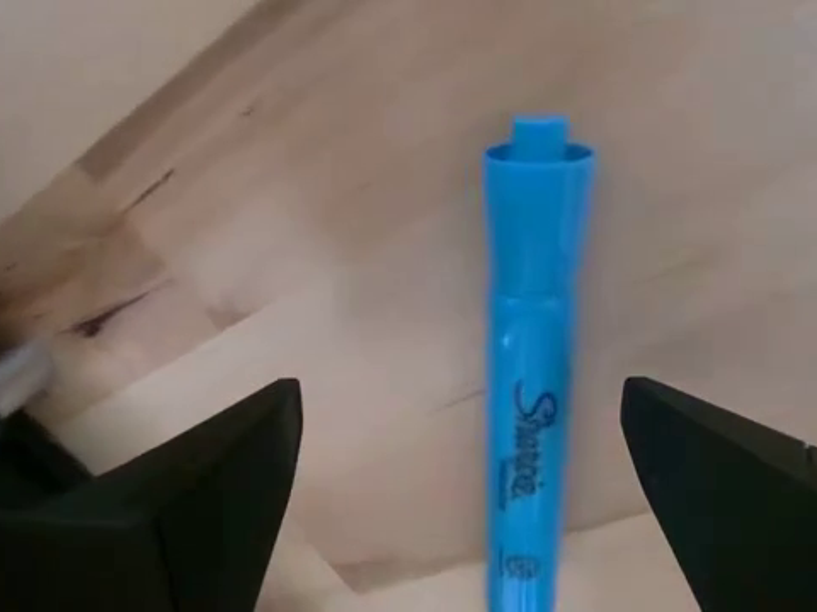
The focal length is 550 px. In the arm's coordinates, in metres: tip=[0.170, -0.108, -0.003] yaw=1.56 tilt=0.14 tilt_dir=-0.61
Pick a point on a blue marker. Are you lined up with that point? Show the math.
Blue marker: at (537, 340)
Spot straight below the gripper: (469, 357)
Offset right in the picture ≈ 0.012 m
Offset up in the picture ≈ 0.015 m
Picture right, in the arm's axes = (cos(yaw), sin(yaw)) = (cos(1.56), sin(1.56)) = (0.011, 1.000)
Picture up, in the arm's axes = (-sin(yaw), cos(yaw)) = (-1.000, 0.011)
Move = offset right × picture right + offset up × picture up = 0.012 × (0.011, 1.000) + 0.015 × (-1.000, 0.011) = (-0.015, 0.012) m
New position = tip + move = (0.170, -0.108) + (-0.015, 0.012) = (0.155, -0.096) m
Length of the move = √((-0.015)² + 0.012²) = 0.019 m
Lined up (within 0.02 m)? 0.019 < 0.02, so yes
